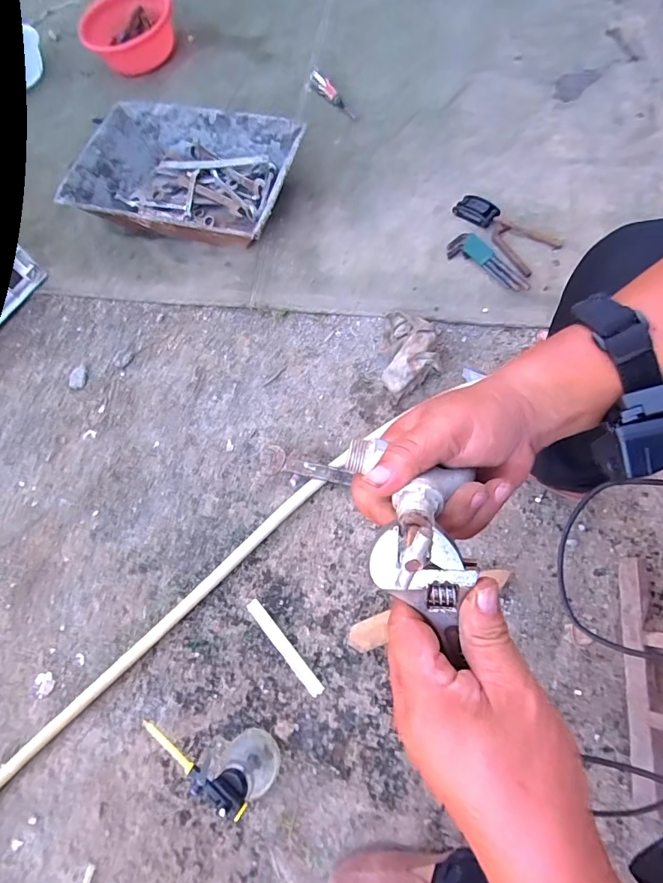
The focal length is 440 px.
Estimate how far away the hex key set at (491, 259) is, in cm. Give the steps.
Edges: (446, 245), (528, 285)
Physical span ≈ 18.4 cm
Span in the image = √((528 − 446)² + (285 − 245)²) = 91 px
Distance = focal length × physical span ÷ span in the image = 440 × 18.4 ÷ 91 = 89.0 cm
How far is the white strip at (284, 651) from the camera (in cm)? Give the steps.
Edges: (249, 602), (320, 695)
Physical span ≈ 19.0 cm
Span in the image = √((320 − 249)² + (695 − 602)²) = 117 px
Distance = focal length × physical span ÷ span in the image = 440 × 19.0 ÷ 117 = 71.5 cm
